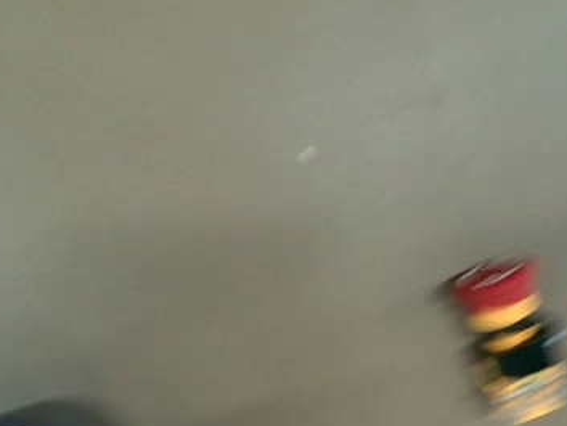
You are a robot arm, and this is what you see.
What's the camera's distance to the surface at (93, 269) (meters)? 0.315 meters.
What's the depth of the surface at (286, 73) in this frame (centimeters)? 31.1 centimeters.
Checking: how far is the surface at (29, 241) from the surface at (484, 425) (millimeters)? 253 millimeters.
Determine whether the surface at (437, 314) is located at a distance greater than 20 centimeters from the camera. Yep.
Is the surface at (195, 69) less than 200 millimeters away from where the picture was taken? Nope.
